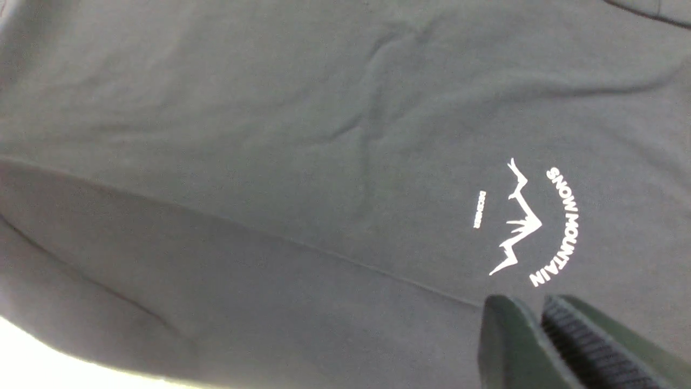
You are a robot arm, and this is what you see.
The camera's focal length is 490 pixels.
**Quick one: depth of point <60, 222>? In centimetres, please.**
~35.5 centimetres

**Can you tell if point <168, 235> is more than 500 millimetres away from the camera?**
Nope

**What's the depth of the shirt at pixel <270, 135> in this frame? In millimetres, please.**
~374 millimetres

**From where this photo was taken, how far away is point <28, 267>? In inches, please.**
~13.7 inches

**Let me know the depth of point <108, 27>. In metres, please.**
~0.392 metres

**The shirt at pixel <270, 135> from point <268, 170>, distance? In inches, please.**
~1.1 inches

